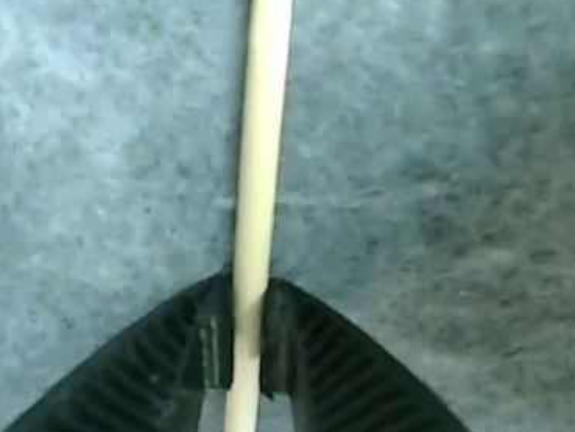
I need the actual distance from the surface at (416,122) to the single wooden chopstick seen at (265,56), not the on-screen one. (in cm)
~2.6 cm
Can you tell how far the surface at (416,122) is from the camera (cm)?
Depth: 10.8 cm.
Give me the range from the camera to the single wooden chopstick seen at (265,56). (in cm)
Close to 10.1 cm.
Please tell me the depth of the surface at (198,320) as seen from the camera. (in cm)
Maybe 10.7 cm.
How much distance lies between the surface at (201,167) and the surface at (225,269), point to point (cm)?
Estimated: 1.8 cm.
How far from the camera would you say the surface at (201,167) is (cm)?
Depth: 11.0 cm.
Depth reading at the surface at (35,74) (cm)?
Its depth is about 10.3 cm.
